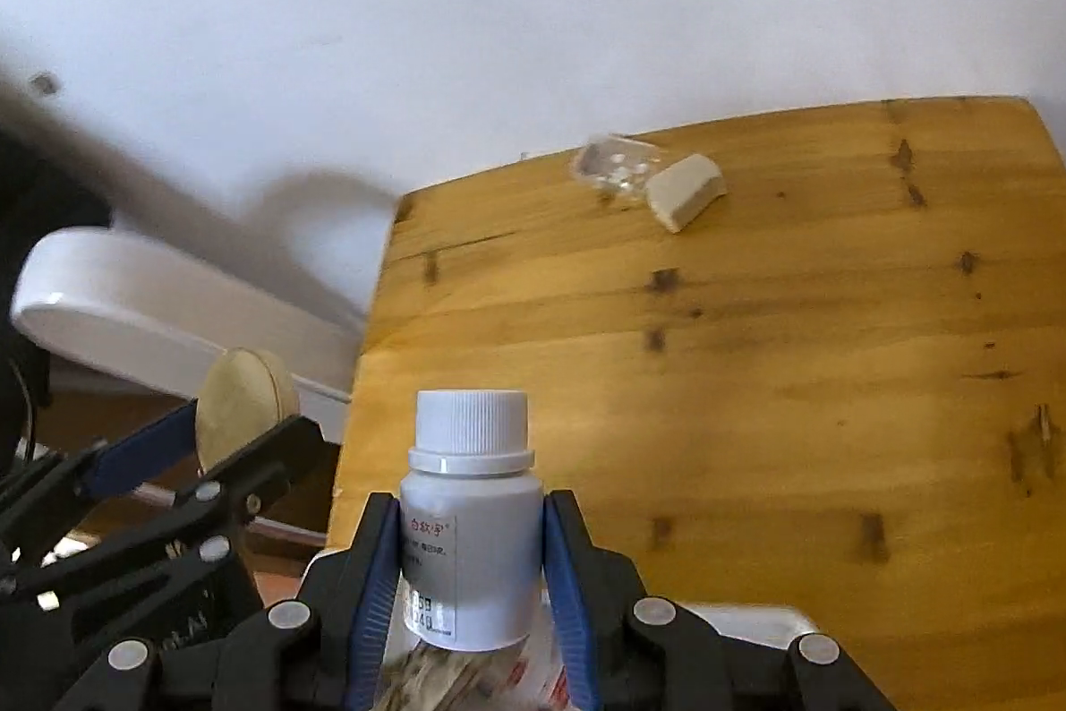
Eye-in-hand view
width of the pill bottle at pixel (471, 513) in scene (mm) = 29
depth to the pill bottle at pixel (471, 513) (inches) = 4.1
